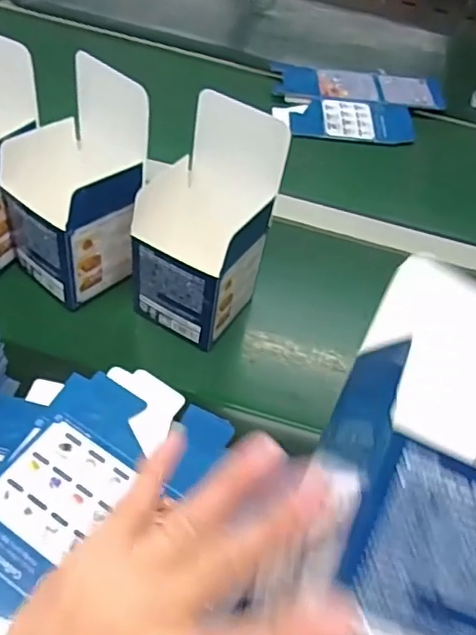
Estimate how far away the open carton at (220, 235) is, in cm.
47.8
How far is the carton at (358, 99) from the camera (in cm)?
79.2
